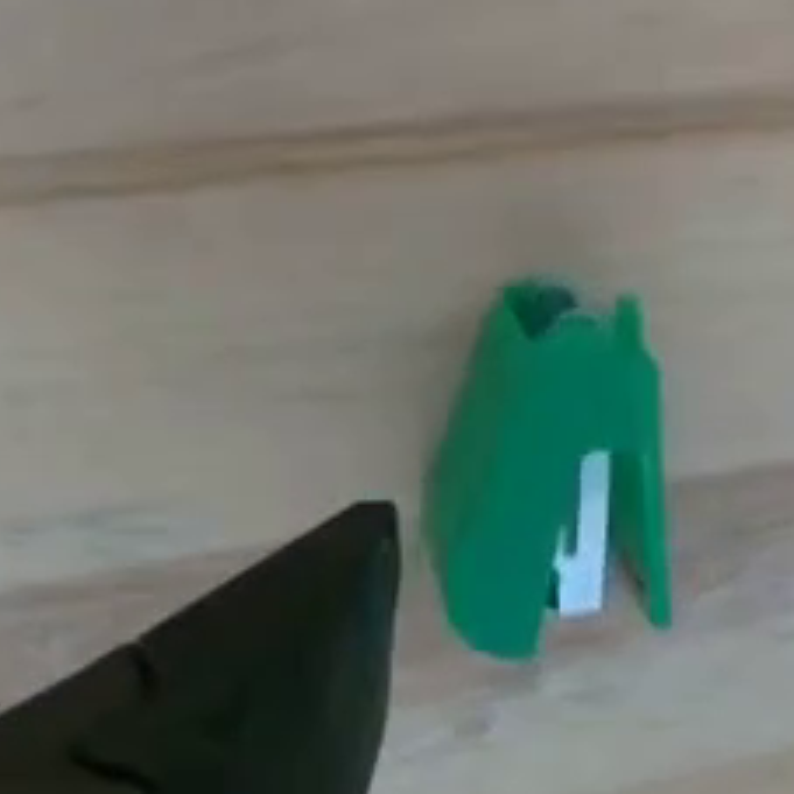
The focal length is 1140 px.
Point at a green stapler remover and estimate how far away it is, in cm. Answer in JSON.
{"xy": [557, 515], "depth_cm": 12.1}
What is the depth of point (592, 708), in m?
0.153
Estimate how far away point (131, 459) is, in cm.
12.5
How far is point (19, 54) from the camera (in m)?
0.108
